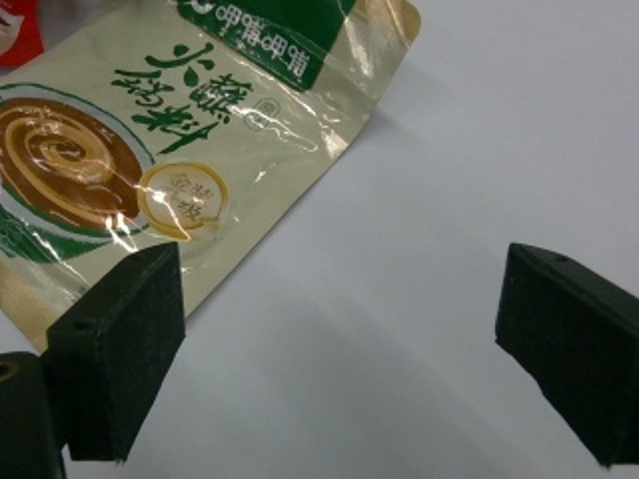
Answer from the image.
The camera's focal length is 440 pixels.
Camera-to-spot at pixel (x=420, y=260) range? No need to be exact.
16 cm
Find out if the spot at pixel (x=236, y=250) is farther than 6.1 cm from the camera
Yes
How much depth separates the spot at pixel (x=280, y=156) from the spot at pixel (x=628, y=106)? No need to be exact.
5 cm
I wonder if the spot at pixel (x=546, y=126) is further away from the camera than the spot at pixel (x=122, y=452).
Yes
